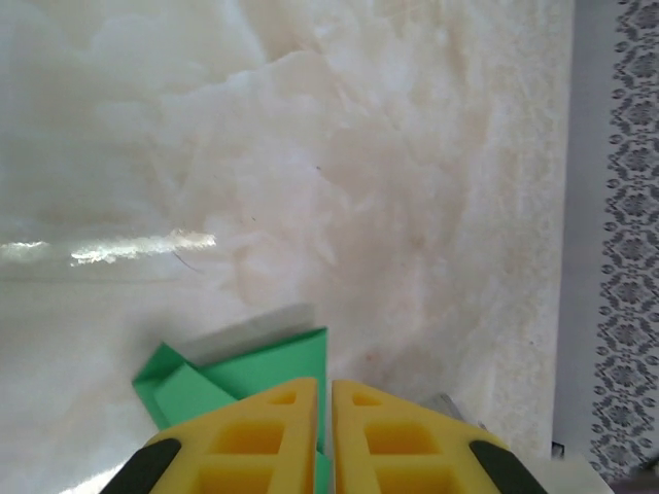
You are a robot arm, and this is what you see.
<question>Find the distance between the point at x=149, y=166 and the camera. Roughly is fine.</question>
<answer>It's about 0.12 m away.</answer>
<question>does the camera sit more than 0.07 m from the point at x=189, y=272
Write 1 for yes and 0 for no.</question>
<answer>1</answer>
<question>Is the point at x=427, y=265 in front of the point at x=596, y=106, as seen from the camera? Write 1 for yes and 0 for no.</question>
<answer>1</answer>
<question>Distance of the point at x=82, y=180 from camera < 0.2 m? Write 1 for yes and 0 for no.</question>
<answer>1</answer>
